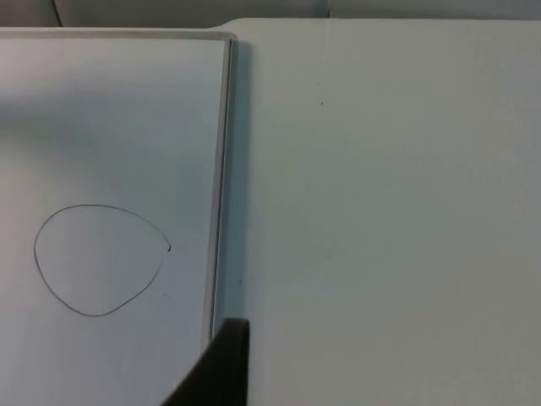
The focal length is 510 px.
- How far is pixel x=387, y=219 from me, looking through this camera?
- ~0.477 m
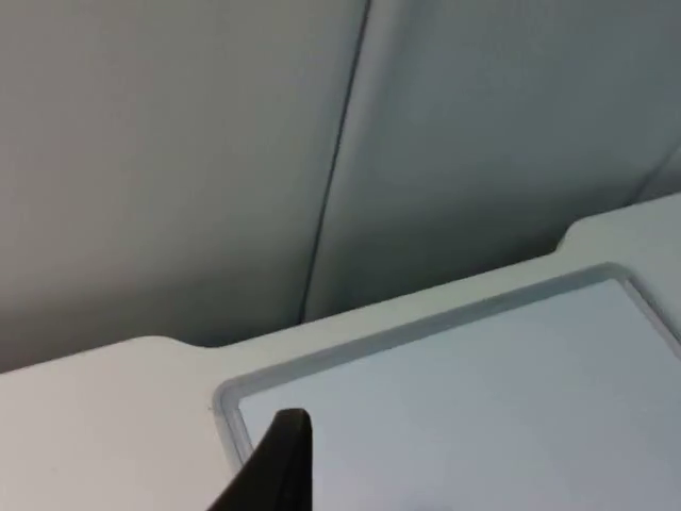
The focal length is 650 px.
- How far is pixel x=128, y=459 from me, looking through this camera?
- ~0.439 m
